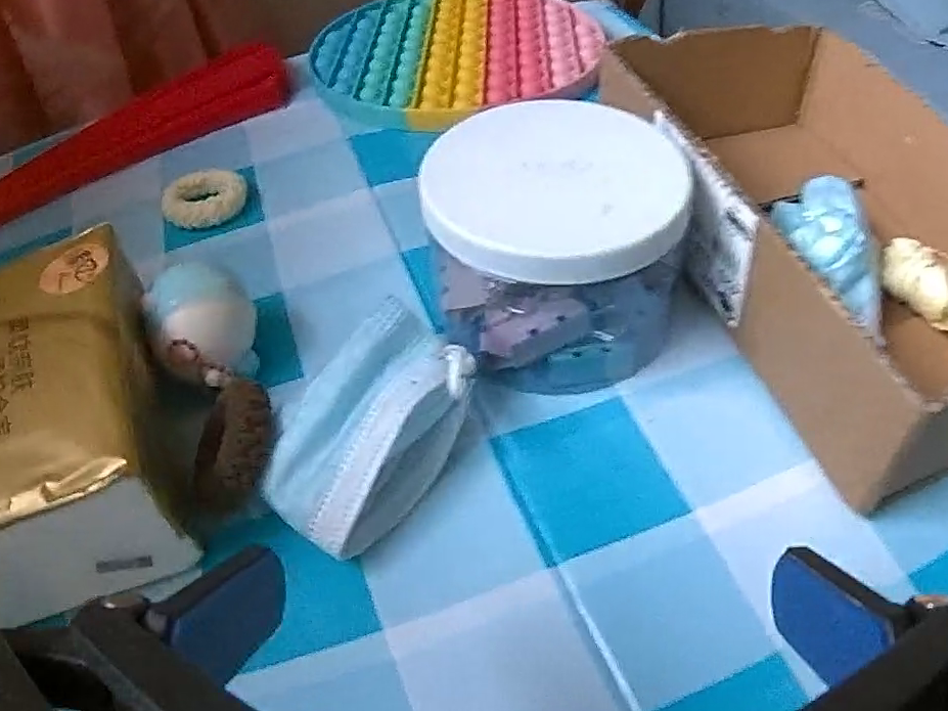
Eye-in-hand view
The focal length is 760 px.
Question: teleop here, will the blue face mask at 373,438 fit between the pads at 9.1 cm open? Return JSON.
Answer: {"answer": true}

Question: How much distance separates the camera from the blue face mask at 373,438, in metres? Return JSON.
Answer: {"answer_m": 0.242}

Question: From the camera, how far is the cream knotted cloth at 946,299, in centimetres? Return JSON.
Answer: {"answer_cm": 28.5}

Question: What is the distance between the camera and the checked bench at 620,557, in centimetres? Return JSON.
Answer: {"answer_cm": 24.6}

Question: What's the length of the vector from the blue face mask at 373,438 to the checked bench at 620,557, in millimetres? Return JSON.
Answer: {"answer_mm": 90}

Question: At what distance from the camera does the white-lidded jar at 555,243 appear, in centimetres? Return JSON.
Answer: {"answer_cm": 24.3}

